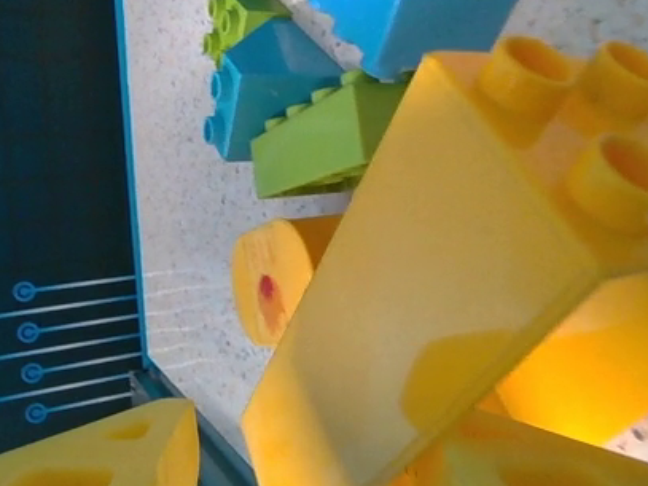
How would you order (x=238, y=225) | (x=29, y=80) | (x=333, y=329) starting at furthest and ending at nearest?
(x=29, y=80)
(x=238, y=225)
(x=333, y=329)

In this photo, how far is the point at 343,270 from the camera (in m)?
0.090

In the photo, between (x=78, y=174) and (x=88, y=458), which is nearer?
(x=88, y=458)

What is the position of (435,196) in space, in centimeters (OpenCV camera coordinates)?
(1.2, -0.5, 7.0)

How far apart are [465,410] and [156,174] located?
0.390m

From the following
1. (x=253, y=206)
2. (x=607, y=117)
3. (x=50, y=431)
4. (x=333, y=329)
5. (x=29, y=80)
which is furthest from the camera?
(x=50, y=431)

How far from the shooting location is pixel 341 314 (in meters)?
0.092

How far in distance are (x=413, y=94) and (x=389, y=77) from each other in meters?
0.070

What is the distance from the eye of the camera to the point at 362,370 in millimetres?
88

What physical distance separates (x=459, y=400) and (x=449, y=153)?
2.7 centimetres

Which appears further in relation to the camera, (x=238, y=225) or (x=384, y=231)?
(x=238, y=225)

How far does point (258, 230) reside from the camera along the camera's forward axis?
0.650ft

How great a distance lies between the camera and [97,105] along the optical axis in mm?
550

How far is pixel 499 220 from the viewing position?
61mm

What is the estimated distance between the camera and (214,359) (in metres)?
0.357

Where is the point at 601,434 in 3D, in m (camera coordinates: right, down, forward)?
(0.053, 0.037, 0.125)

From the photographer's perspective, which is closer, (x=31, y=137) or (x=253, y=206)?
(x=253, y=206)

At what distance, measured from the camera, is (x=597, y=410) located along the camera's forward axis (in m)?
0.124

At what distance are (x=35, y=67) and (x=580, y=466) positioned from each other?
558 millimetres

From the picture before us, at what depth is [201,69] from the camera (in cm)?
32.7

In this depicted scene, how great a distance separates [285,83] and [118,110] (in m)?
0.414

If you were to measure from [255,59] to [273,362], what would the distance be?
0.363 ft

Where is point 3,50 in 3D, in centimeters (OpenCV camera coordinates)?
(-27.4, -16.4, 50.7)
